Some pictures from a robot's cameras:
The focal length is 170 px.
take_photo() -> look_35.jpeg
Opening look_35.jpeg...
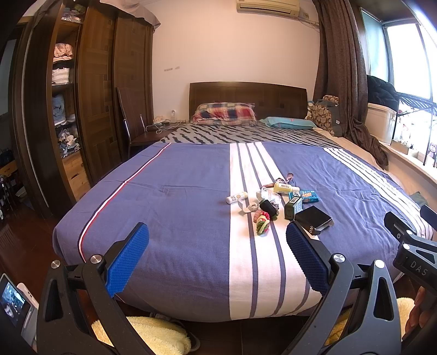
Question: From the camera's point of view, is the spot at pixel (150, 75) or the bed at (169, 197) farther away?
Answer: spot at pixel (150, 75)

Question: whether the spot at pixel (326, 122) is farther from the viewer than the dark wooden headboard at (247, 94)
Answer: No

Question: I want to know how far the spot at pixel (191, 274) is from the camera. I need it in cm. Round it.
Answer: 27

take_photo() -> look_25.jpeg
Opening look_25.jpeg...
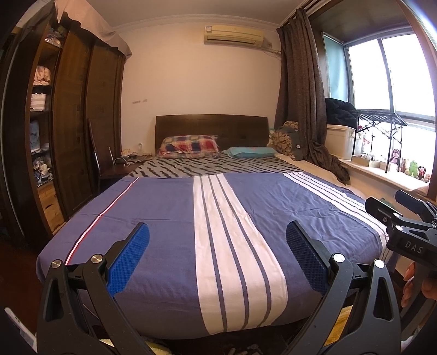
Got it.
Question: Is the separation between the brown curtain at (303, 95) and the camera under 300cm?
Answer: Yes

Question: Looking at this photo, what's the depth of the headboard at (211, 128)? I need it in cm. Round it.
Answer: 208

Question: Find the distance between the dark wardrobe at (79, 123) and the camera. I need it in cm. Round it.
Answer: 114

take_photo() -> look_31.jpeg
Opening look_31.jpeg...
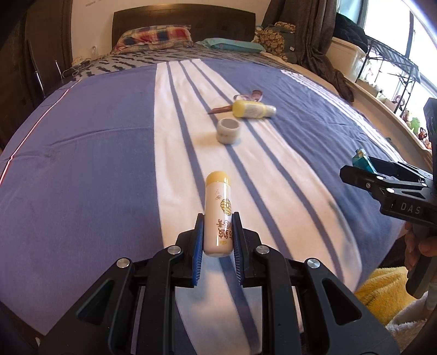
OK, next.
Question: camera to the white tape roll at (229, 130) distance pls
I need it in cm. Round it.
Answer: 22

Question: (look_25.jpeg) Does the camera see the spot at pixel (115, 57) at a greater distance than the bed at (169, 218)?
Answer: Yes

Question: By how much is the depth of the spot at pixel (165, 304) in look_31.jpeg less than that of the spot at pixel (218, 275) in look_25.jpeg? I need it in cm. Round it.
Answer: 29

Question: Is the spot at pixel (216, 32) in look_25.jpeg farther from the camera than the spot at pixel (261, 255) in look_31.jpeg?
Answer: Yes

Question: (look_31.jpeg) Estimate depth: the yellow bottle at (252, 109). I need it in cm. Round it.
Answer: 27

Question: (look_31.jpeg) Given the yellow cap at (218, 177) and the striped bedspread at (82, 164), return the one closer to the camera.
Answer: yellow cap

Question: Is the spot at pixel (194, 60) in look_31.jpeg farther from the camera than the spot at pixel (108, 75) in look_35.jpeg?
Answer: No

